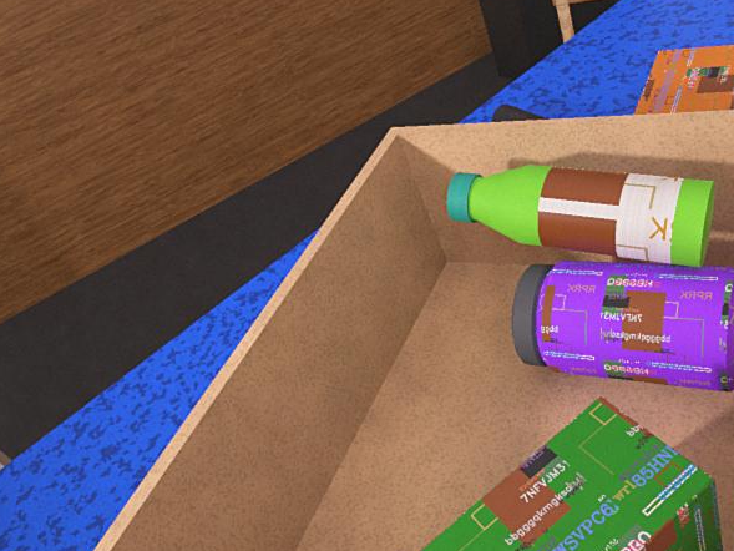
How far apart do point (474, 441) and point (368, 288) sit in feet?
0.387

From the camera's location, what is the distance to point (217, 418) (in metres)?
0.377

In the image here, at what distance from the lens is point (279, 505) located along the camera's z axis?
0.421 metres

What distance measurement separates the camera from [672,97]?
0.506m

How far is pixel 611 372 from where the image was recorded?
1.338ft

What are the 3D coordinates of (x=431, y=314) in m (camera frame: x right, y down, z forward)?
(0.047, 0.028, 0.537)

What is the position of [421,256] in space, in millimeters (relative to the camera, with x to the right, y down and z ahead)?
(40, -14, 541)

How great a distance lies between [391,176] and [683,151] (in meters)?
0.185

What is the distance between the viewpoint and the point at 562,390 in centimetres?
44.5

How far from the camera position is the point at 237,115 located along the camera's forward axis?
269.2 cm

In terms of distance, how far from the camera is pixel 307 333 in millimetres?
434

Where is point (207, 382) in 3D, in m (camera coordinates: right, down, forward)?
(-0.119, 0.080, 0.578)

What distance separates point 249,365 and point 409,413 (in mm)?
127

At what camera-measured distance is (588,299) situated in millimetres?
403

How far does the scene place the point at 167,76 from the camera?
2541 mm
